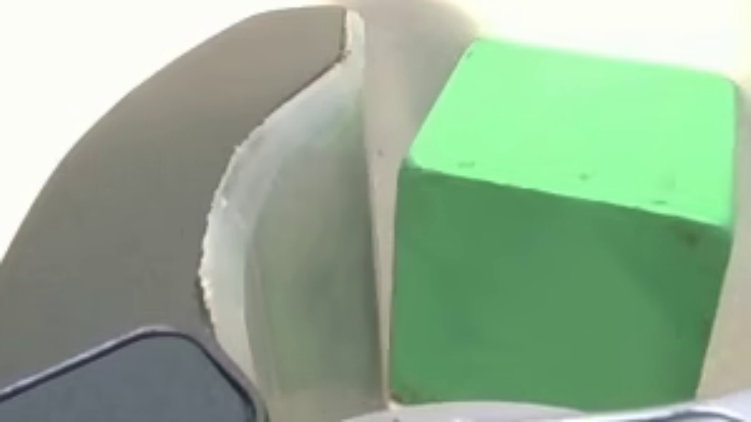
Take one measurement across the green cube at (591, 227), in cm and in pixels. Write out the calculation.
Real size ≈ 4.0 cm
Edge pixels: (399, 218), (732, 235)
Apparent size = √((732 - 399)² + (235 - 218)²) = 333 px
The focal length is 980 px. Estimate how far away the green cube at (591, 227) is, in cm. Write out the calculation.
Depth = focal length · real size / apparent size = 980 · 4.0 / 333 = 11.8 cm
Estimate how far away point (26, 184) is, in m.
0.205
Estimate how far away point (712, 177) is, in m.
0.121
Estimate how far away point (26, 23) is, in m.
0.186
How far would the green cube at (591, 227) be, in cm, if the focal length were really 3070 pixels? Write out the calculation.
Depth = focal length · real size / apparent size = 3070 · 4.0 / 333 = 36.9 cm
